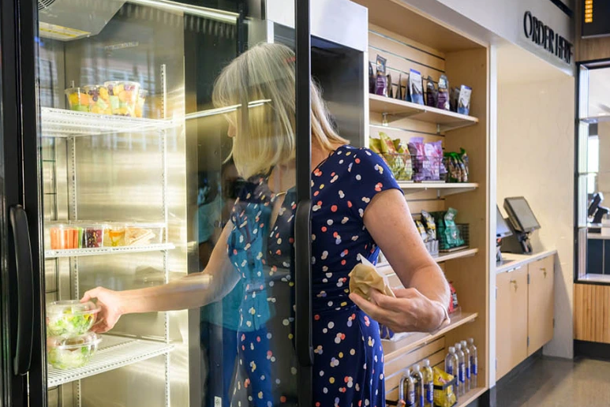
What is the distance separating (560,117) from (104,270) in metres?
5.39

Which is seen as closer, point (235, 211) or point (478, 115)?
point (235, 211)

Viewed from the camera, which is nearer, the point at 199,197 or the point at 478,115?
the point at 199,197

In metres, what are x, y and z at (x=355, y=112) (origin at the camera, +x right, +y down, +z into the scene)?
(0.21, -0.37, 2.71)

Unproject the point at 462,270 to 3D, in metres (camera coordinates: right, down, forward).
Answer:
(1.08, 0.46, 4.54)

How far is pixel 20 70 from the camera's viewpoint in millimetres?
1433

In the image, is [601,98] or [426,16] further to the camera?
[601,98]

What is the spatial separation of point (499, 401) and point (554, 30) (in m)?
3.02

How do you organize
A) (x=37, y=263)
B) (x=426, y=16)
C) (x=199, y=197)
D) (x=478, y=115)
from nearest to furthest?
1. (x=37, y=263)
2. (x=199, y=197)
3. (x=426, y=16)
4. (x=478, y=115)

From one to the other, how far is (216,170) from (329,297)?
43 cm

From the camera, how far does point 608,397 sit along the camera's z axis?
4.83 m

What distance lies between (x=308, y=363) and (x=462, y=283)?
3.22 metres

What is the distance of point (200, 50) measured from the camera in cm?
167

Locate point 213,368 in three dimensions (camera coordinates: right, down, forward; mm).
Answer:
(-249, 450, 1740)

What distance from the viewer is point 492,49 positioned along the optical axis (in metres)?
4.58

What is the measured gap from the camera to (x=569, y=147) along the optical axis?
6.11 metres

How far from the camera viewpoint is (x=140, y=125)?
5.66 feet

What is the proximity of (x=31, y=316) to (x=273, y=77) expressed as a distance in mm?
791

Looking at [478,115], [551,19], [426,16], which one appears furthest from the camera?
[551,19]

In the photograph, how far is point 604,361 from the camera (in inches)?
234

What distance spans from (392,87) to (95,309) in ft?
8.49

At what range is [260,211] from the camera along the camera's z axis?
64.4 inches

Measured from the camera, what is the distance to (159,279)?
172 centimetres
